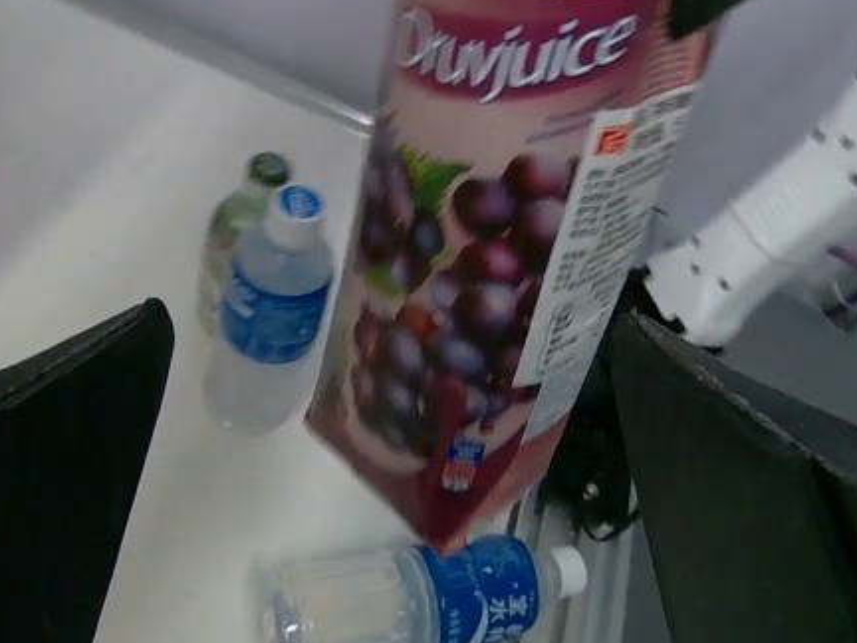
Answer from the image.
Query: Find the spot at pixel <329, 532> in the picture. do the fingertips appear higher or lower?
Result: Higher
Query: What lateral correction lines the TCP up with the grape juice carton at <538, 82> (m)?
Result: Right by 0.031 metres
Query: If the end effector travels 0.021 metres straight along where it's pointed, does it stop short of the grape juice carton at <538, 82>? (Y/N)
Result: Y
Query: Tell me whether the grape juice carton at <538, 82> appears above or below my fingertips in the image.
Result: Above
